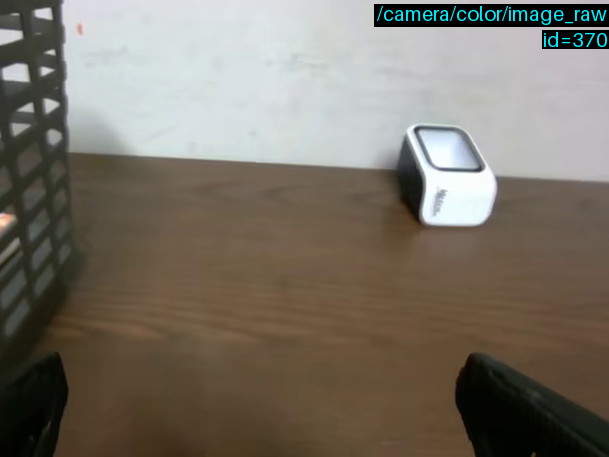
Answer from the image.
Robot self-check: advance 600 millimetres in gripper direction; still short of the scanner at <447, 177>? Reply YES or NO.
NO.
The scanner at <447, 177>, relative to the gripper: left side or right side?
Right.
